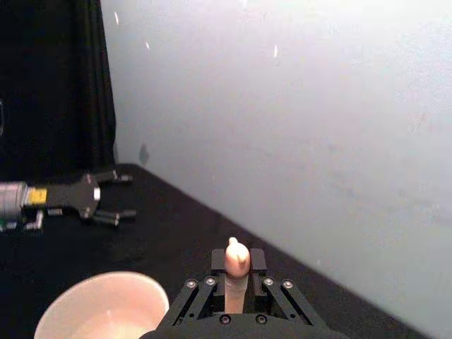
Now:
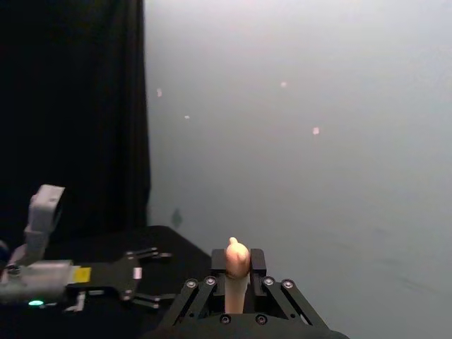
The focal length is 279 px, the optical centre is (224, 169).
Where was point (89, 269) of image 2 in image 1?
[45, 190]
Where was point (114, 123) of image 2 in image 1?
[70, 53]
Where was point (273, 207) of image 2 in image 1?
[235, 135]
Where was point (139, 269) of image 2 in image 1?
[98, 190]
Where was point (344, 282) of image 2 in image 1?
[298, 201]
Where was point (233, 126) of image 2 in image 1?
[196, 52]
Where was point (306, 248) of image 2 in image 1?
[265, 172]
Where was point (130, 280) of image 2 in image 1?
[89, 200]
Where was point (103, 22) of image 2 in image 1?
out of view
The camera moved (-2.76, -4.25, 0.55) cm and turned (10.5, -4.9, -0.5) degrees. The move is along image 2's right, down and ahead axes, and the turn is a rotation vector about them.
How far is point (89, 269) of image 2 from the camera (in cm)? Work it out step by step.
Match in image 1: (45, 190)
Lens distortion: small
Without the rotation = (45, 190) rotated by (-10.5, 4.9, 0.5) degrees = (72, 239)
Disparity in y = 239 - 269 = -30 px
Pixels from centre = 239 - 169 = 70 px
Depth = (focal length * move down - pixels from centre * move ahead) / disparity = (279 * (-4.25) - 70 * 0.55) / (-30) = (-1185.75 - 38.5) / (-30) = -1224.25 / (-30) = 40.8 cm
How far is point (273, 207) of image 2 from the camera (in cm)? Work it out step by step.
Match in image 1: (235, 135)
Lens distortion: small
Without the rotation = (235, 135) rotated by (-10.5, 4.9, 0.5) degrees = (259, 186)
Disparity in y = 186 - 207 = -21 px
Pixels from centre = 186 - 169 = 17 px
Depth = (focal length * move down - pixels from centre * move ahead) / disparity = (279 * (-4.25) - 17 * 0.55) / (-21) = (-1185.75 - 9.35) / (-21) = -1195.1 / (-21) = 56.9 cm
